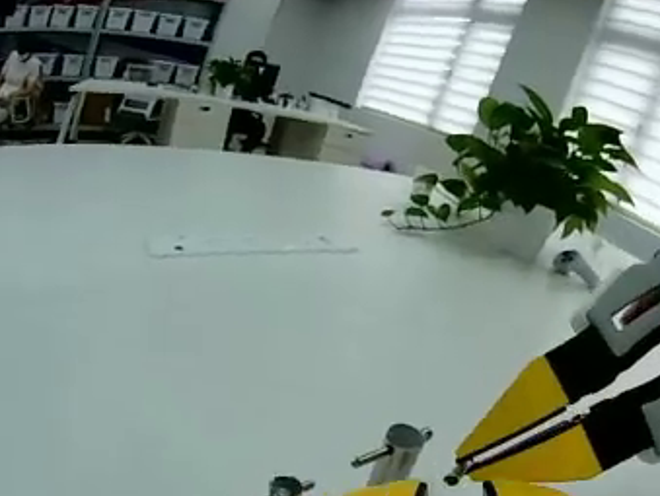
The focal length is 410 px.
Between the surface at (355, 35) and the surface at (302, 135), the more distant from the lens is the surface at (355, 35).
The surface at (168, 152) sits 0.91 m from the camera.
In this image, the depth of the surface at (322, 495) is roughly 0.21 m.
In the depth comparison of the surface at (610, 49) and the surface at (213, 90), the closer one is the surface at (610, 49).
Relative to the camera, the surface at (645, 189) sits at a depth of 1.89 m.
